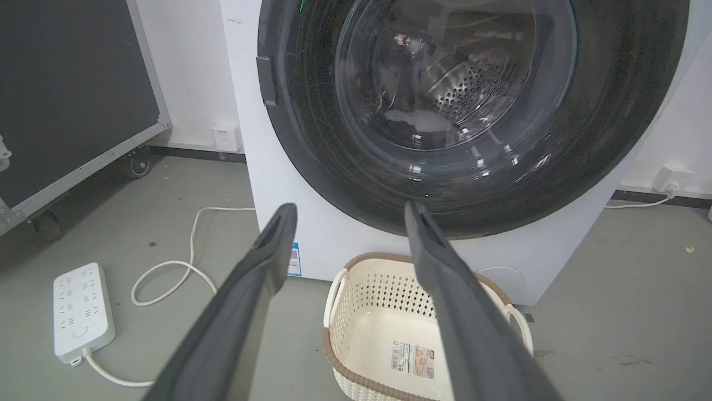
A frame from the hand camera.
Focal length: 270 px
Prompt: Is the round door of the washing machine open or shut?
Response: It's shut.

Prompt: So how far away from us is the steel drum located at column 473, row 89 in this picture?
Response: 39.3 centimeters

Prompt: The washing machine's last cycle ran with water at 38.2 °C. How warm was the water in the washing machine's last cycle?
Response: 38.2 °C

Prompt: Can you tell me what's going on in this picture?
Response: A gripper's two dark fingers reach toward a cream basket on a grey floor in front of a white front-loading washing machine, with a white power strip off to the left.

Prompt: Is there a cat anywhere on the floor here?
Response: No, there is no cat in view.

Prompt: Depth reading at pixel column 539, row 211?
Response: 39.7 centimeters

